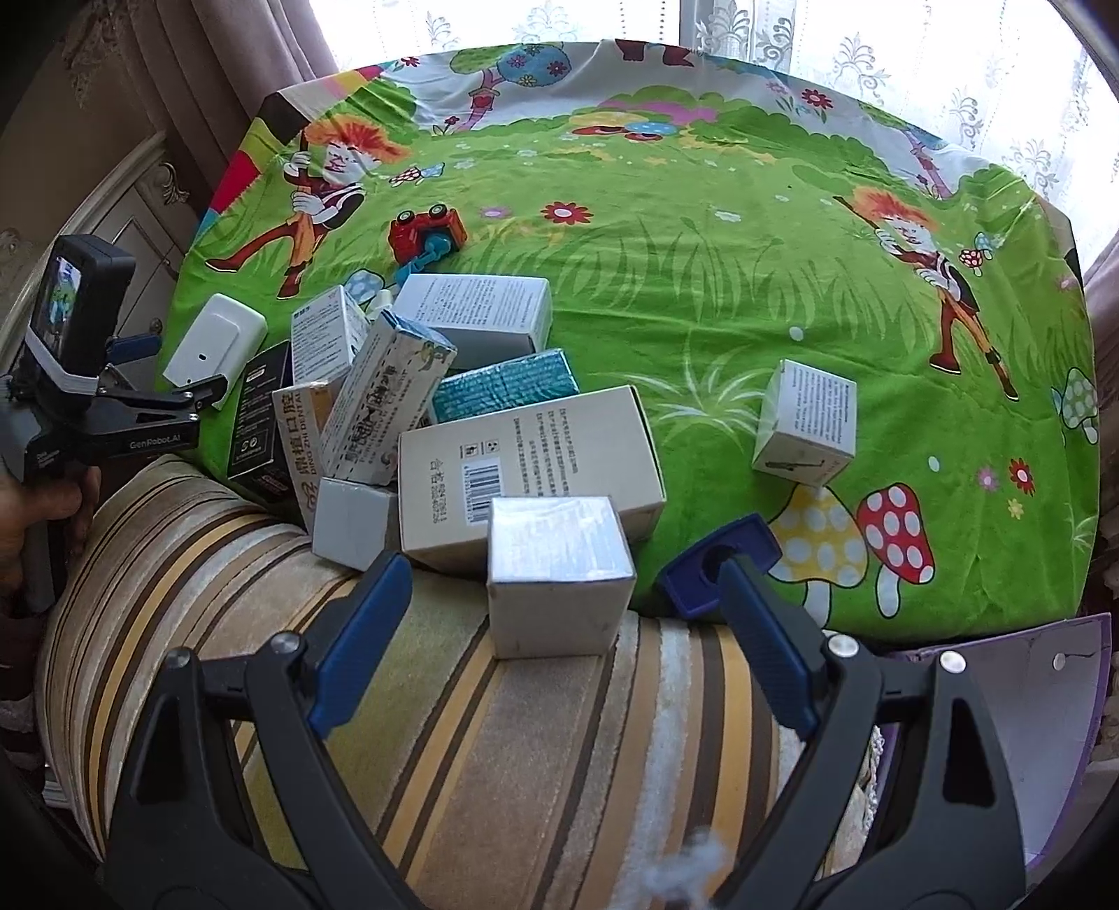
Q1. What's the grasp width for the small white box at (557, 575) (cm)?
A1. about 3.9 centimeters

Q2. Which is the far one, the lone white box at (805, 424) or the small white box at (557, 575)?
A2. the lone white box

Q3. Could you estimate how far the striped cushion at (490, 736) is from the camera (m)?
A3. about 0.102 meters

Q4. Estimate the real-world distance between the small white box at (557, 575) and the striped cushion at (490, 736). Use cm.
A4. about 5.5 centimeters

